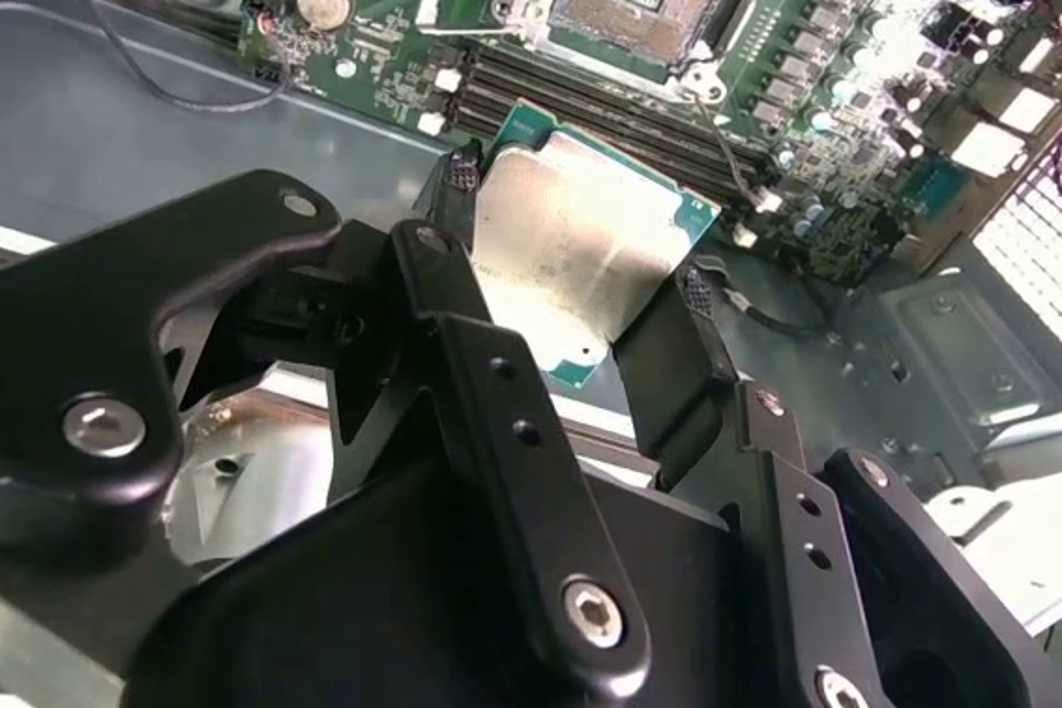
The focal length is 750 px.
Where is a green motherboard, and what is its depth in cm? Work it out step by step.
Position in the image: (778, 17)
Edge pixels: (246, 61), (1061, 61)
Apparent size = 1061 − 246 = 815 px
True size ≈ 32.0 cm
Distance = focal length × true size / apparent size = 750 × 32.0 / 815 = 29.4 cm
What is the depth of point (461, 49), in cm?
29.6
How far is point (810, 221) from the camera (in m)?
0.338
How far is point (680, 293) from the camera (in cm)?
14.7
